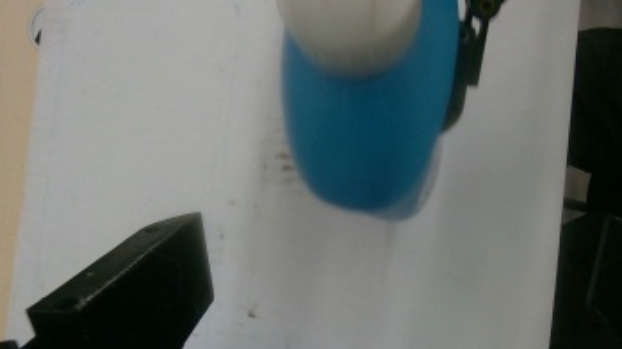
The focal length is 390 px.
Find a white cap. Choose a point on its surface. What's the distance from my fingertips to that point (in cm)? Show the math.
Where the fingertips would meet: at (393, 239), depth ≈ 11.4 cm
White cap: at (353, 34), depth ≈ 8.4 cm
Forward = object depth − fingertip depth = 8.4 − 11.4 = -3.0 cm
Right of the fingertips ≈ -1.1 cm
Down from the fingertips ≈ -4.7 cm
Total distance = √(forward² + right² + down²) = √((-3.0)² + (-1.1)² + (-4.7)²) = 5.7 cm
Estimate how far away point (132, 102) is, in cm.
36.8
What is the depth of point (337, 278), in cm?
34.0
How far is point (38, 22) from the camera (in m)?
0.39
